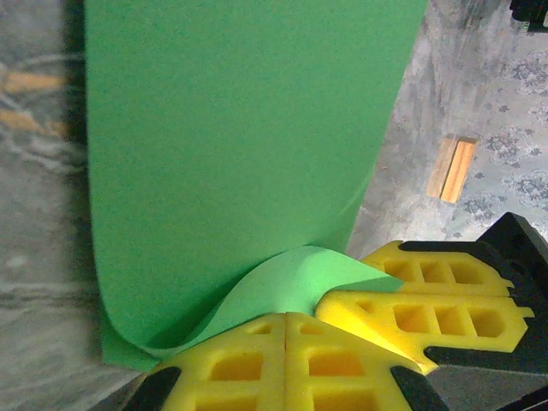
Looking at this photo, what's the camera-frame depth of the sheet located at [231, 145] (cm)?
6.1 cm
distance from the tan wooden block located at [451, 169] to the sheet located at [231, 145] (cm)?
31.3 cm
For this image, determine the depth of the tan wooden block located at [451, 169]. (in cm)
32.0 cm
